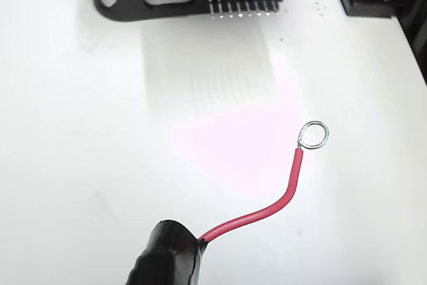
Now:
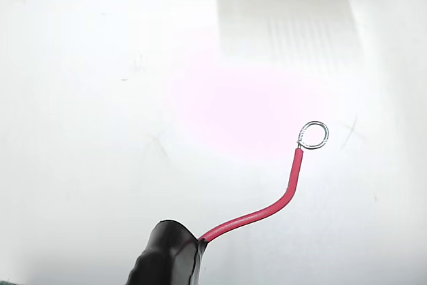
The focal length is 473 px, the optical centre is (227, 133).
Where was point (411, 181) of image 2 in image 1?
[333, 214]
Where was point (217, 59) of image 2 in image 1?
[146, 118]
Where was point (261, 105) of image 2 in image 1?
[187, 158]
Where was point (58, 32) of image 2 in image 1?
[7, 102]
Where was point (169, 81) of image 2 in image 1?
[105, 142]
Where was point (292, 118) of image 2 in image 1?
[216, 168]
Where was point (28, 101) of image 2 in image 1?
out of view
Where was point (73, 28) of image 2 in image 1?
[19, 97]
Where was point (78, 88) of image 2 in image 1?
[28, 154]
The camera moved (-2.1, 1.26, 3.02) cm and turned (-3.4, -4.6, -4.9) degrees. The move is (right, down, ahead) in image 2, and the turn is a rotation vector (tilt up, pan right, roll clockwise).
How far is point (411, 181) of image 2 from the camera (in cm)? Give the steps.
In image 1: (333, 214)
Lens distortion: too large to triangulate
Depth by eye ≈ 24.5 cm
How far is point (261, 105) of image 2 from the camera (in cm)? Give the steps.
In image 1: (187, 158)
Lens distortion: small
With the camera's turn undone = (187, 158) rotated by (3.4, 4.6, 4.9) degrees = (224, 128)
Shift in x = 224 − 261 = -37 px
Pixels from centre = 224 − 227 = -3 px
Depth = (focal length × move right − pixels from centre × move ahead) ÷ shift = (473 × (-2.1) − (-3) × 3.02) ÷ (-37) = (-993.3 − (-9.06)) ÷ (-37) = -984.24 ÷ (-37) = 26.6 cm
